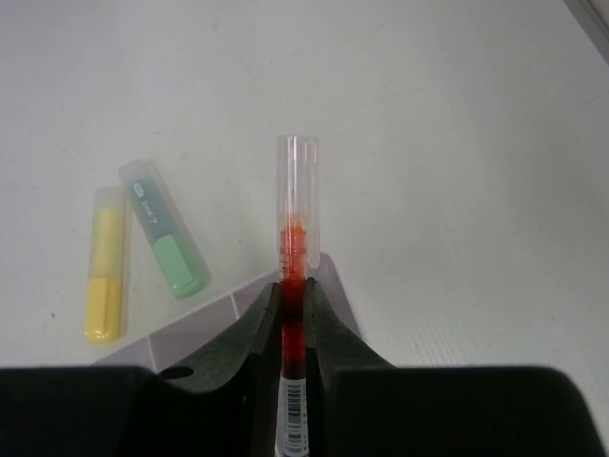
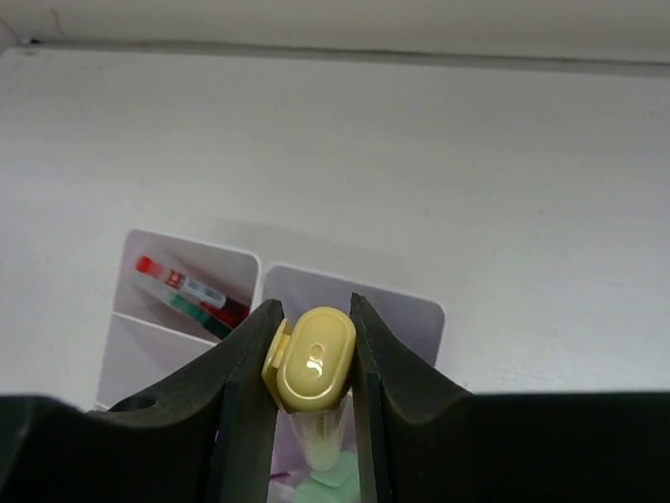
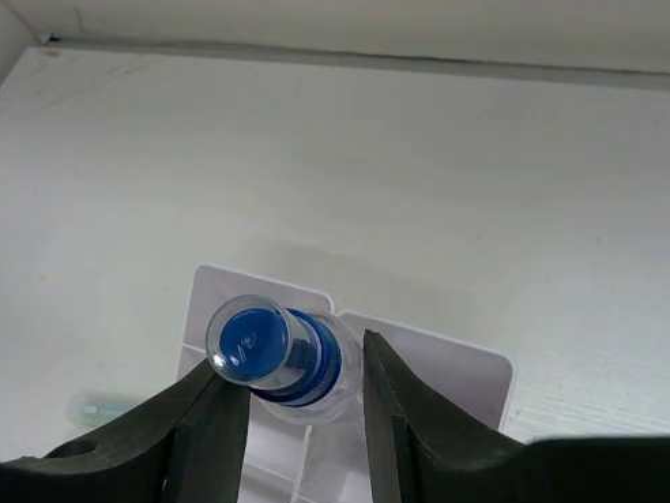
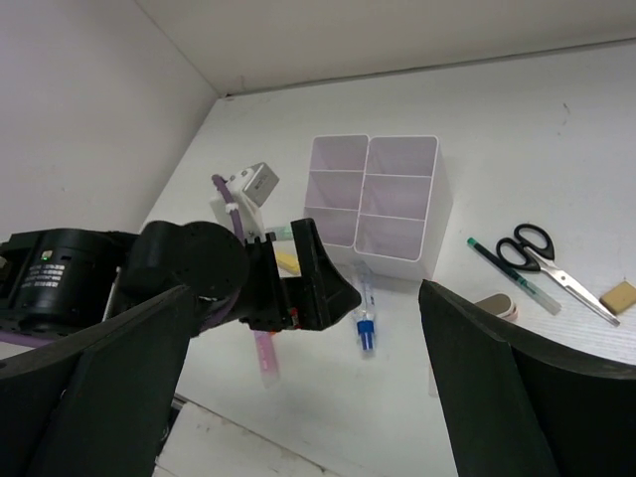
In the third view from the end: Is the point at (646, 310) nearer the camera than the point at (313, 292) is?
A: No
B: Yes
A

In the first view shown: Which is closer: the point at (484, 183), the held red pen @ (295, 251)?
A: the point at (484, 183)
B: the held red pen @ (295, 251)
B

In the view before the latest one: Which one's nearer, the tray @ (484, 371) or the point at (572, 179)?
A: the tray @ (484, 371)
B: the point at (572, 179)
A

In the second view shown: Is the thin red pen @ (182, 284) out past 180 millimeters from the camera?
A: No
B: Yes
B

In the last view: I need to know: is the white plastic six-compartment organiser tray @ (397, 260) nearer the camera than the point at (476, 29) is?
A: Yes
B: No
A

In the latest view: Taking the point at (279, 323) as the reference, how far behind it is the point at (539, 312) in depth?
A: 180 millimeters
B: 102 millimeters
B

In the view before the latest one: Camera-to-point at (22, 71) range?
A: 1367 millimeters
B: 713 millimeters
B

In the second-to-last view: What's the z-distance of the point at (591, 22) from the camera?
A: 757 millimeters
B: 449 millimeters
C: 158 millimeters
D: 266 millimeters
B

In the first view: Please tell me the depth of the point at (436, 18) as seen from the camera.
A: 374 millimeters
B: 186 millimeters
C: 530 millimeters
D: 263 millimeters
A

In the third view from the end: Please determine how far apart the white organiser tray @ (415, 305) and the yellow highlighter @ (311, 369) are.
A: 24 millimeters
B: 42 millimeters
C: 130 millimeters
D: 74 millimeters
C

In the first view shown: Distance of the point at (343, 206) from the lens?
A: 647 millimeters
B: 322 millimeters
B

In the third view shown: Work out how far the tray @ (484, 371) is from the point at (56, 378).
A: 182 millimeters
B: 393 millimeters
B

